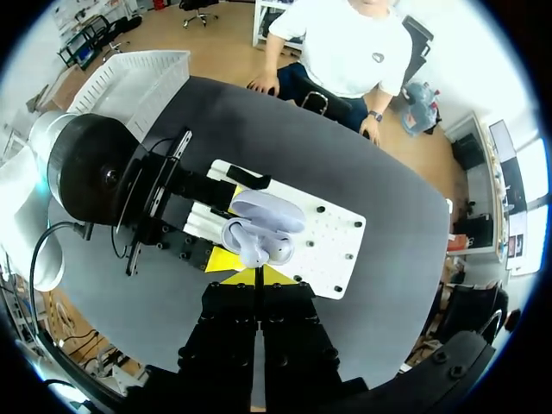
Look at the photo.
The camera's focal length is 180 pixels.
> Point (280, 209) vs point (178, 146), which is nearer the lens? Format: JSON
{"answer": "point (280, 209)"}
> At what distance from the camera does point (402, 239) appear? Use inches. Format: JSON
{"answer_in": 12.5}
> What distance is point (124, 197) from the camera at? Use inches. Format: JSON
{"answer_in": 4.3}
